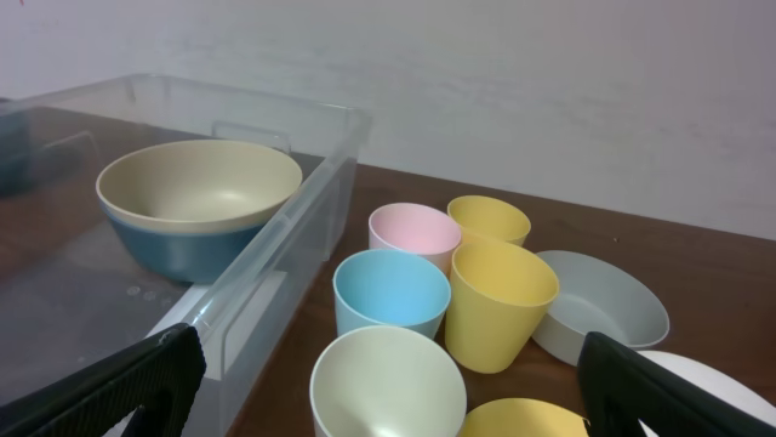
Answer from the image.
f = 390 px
gripper advance to level with the yellow bowl near (511,418) ... 3.5 inches
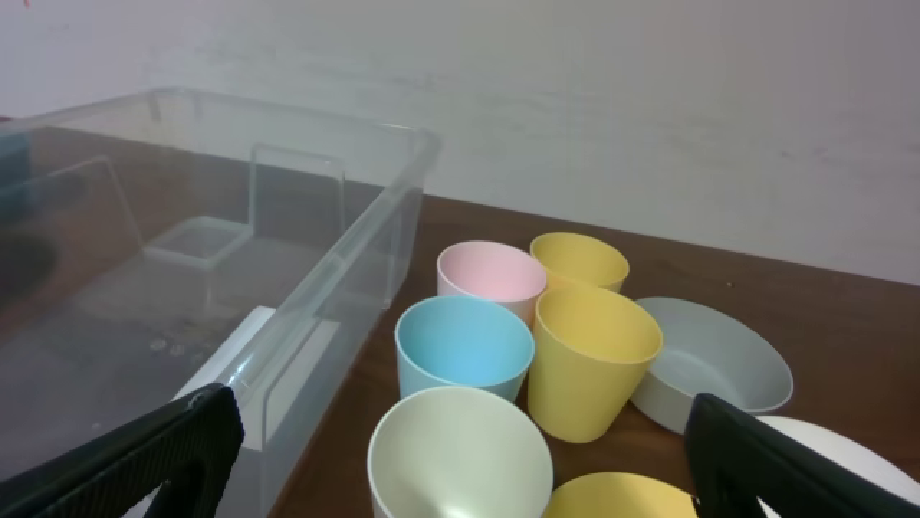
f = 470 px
gripper advance to level with the yellow cup near (595,331) ... 7.9 inches
